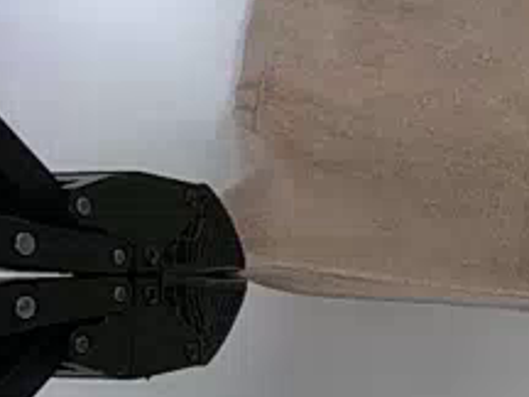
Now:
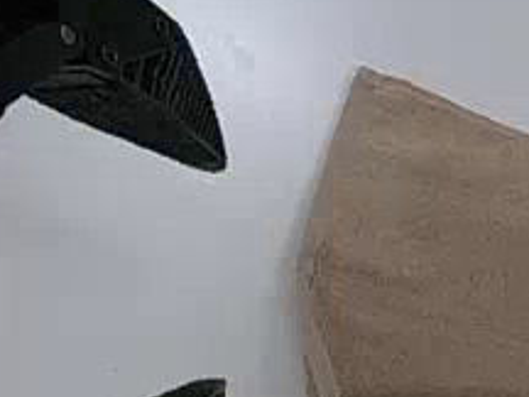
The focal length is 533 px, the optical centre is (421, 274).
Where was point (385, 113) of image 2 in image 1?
out of view
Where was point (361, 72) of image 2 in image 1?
out of view
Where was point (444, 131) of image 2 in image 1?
out of view
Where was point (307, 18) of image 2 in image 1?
out of view
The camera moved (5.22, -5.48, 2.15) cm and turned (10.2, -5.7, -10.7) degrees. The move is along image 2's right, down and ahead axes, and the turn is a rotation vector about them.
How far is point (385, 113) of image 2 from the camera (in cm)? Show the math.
Match in image 1: out of view, so can't triangulate
Depth ≈ 37.4 cm
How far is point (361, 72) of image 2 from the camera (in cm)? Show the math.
Match in image 1: out of view, so can't triangulate
Depth ≈ 37.9 cm
